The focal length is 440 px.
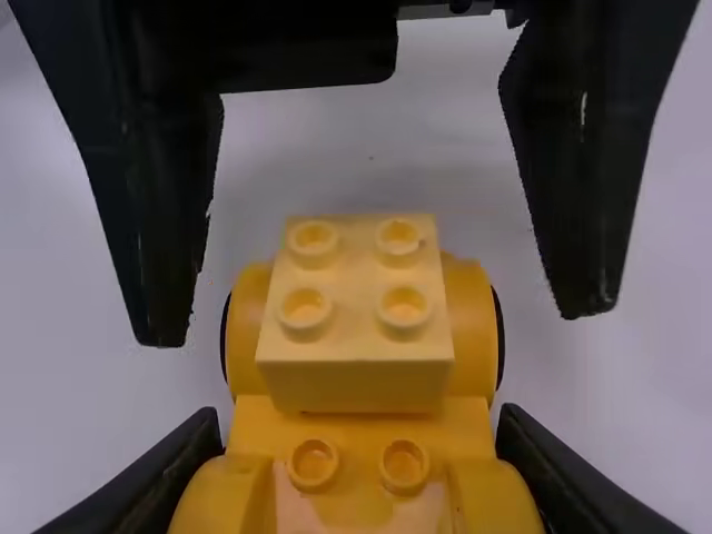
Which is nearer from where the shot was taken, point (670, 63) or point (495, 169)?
point (670, 63)

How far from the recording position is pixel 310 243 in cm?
8.2

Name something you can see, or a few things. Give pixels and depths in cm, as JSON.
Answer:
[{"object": "pale yellow two-by-two block", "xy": [354, 377], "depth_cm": 7.0}]

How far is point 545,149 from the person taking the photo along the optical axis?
0.096 metres

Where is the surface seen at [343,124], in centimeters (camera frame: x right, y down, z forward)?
(-0.6, -6.8, 20.0)

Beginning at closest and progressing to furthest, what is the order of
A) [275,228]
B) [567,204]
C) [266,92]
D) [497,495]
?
[497,495] < [567,204] < [275,228] < [266,92]

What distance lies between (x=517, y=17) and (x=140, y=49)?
0.089 m

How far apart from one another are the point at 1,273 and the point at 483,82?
8.72 inches

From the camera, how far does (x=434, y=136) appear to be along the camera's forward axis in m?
0.191

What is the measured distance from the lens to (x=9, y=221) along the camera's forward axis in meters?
0.173

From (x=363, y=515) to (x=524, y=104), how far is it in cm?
9.6

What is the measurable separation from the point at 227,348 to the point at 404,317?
0.037m

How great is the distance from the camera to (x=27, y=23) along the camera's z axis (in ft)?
0.217

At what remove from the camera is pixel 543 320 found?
13.5cm

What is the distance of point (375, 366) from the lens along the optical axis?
0.068m

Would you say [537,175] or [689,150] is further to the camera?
[689,150]

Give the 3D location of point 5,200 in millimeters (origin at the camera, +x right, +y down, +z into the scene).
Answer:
(-148, -30, 181)

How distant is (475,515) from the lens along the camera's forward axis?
65mm
